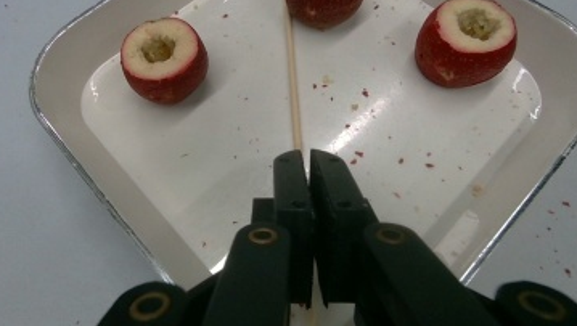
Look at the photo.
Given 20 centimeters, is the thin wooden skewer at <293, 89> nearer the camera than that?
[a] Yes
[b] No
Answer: [a] Yes
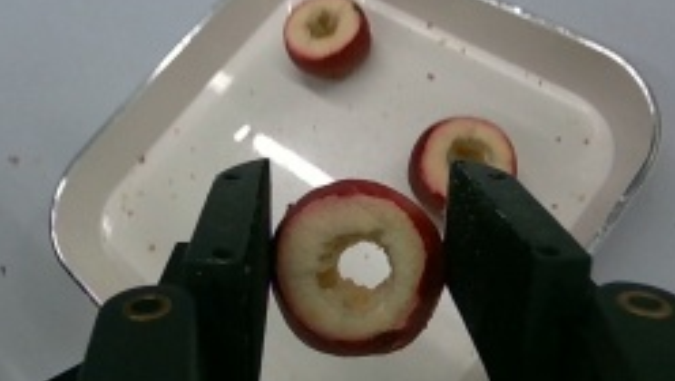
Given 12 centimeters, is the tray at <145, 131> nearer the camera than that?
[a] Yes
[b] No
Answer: [b] No
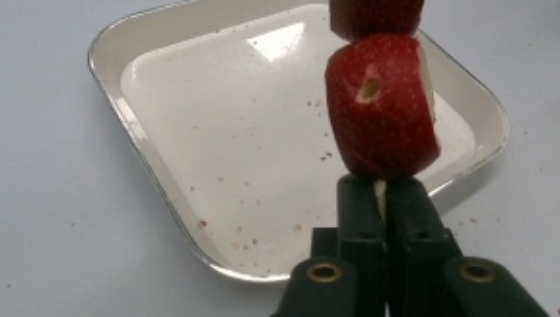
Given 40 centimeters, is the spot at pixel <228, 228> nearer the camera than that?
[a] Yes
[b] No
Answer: [a] Yes
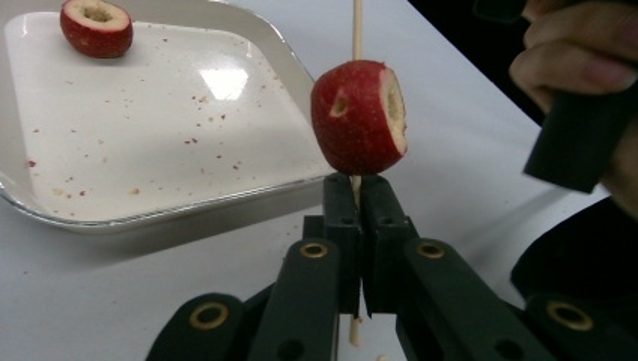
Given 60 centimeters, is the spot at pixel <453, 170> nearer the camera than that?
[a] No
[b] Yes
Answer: [b] Yes
